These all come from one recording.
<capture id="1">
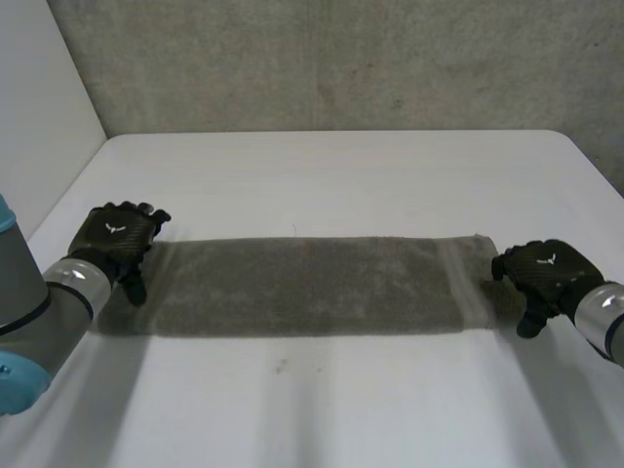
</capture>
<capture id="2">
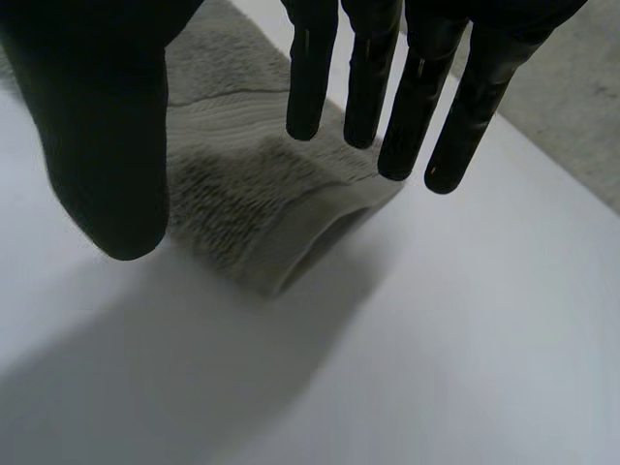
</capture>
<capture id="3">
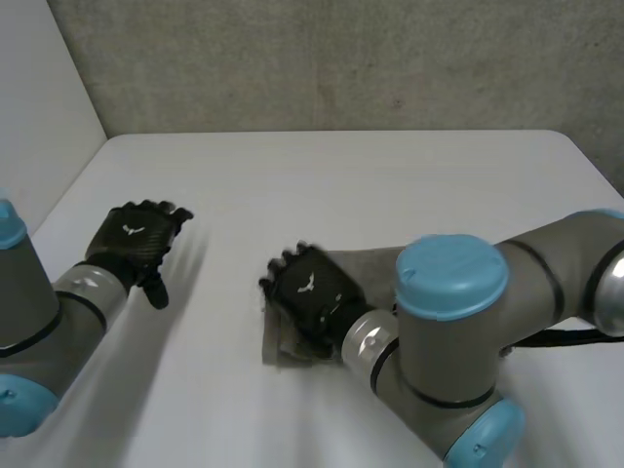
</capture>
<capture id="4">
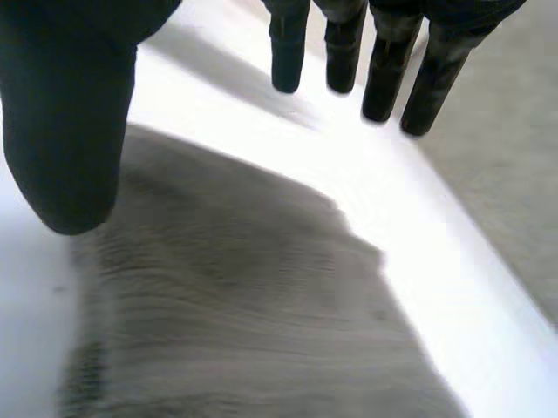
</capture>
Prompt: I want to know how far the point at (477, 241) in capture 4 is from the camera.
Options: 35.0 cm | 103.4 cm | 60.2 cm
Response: 60.2 cm

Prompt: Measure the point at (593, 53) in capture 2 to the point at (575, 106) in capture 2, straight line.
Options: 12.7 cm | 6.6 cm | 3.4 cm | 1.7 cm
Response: 6.6 cm

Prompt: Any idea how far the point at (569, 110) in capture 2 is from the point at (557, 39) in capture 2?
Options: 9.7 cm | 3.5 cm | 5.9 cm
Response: 9.7 cm

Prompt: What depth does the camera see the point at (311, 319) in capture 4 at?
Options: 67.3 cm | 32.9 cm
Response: 32.9 cm

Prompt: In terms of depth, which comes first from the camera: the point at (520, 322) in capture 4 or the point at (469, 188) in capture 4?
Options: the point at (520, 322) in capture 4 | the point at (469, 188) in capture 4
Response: the point at (520, 322) in capture 4

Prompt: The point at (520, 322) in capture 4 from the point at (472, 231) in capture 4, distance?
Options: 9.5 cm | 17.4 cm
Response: 17.4 cm

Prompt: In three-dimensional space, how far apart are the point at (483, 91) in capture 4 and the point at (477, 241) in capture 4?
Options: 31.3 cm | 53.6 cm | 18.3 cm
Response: 31.3 cm

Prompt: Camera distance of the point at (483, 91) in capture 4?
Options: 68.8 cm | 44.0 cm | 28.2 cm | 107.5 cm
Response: 68.8 cm

